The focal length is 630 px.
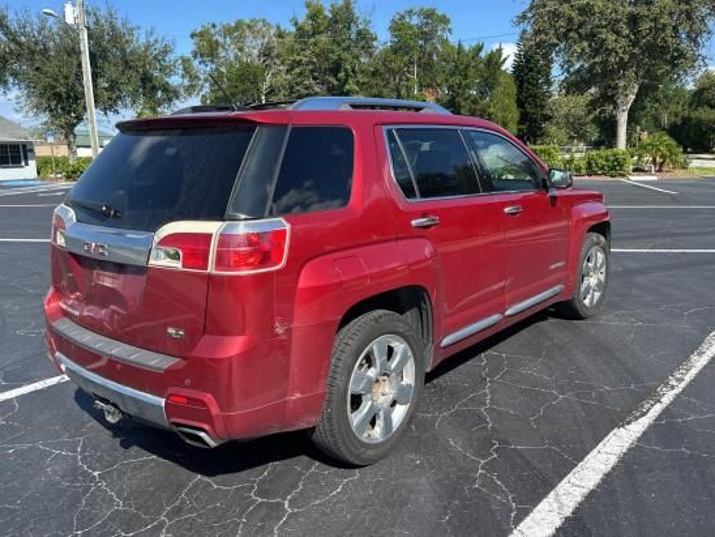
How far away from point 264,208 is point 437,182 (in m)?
1.36

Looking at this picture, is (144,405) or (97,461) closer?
(144,405)

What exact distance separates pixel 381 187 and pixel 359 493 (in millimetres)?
1510

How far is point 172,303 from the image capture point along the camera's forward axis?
106 inches

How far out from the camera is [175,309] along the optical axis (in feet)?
8.82

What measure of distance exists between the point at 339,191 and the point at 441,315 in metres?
1.05

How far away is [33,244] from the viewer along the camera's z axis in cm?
1064

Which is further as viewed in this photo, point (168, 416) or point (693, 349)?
point (693, 349)

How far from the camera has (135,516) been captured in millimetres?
2899

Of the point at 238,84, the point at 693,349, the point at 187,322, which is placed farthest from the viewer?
the point at 238,84

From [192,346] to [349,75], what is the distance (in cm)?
5675

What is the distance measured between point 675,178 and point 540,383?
2442cm

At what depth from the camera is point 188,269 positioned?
2.62 m

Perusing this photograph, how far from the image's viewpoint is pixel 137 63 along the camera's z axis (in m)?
40.0

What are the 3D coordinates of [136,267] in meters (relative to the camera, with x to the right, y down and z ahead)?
(-0.97, -0.01, 2.79)

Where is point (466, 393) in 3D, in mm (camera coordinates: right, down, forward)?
(719, 826, 4140)

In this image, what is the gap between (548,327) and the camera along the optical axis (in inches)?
216

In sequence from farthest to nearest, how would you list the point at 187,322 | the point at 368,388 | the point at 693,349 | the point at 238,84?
the point at 238,84
the point at 693,349
the point at 368,388
the point at 187,322

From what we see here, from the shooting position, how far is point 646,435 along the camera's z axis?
3490 millimetres

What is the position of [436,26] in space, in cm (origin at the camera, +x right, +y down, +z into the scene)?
(787, -2404, 6257)

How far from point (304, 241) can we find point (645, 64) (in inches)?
1316

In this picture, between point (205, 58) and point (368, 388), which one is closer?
point (368, 388)

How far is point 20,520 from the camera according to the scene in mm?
2887
